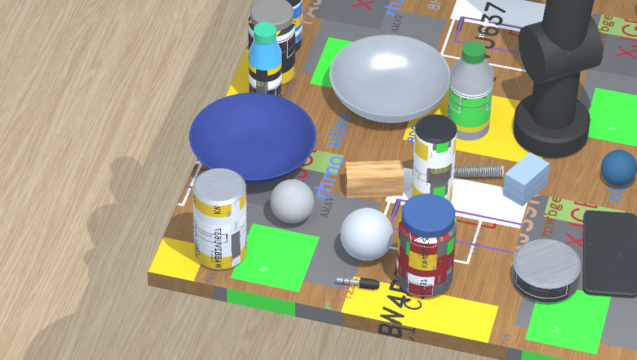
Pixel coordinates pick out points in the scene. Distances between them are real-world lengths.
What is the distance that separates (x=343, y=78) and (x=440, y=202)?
1.220 feet

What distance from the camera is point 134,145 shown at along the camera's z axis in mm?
4413

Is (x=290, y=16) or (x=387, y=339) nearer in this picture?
(x=290, y=16)

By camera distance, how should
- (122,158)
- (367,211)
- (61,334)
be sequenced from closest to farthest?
(367,211) → (61,334) → (122,158)

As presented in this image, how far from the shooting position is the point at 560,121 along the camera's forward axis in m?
3.146

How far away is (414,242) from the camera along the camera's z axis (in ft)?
9.563

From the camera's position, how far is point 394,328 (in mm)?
2963

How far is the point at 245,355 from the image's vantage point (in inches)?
159.53

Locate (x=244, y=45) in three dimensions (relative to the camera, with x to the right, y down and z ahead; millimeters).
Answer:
(-143, -260, 4616)

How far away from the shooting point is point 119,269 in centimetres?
419.0

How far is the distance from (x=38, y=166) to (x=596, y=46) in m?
1.574

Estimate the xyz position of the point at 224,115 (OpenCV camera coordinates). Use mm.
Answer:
(-124, -86, 3183)

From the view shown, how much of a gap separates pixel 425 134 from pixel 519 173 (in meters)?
0.160

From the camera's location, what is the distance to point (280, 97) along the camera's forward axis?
318.4 cm

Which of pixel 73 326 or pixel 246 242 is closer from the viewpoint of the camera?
pixel 246 242

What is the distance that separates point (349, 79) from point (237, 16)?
1450 millimetres

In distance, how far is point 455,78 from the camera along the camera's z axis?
10.262 ft
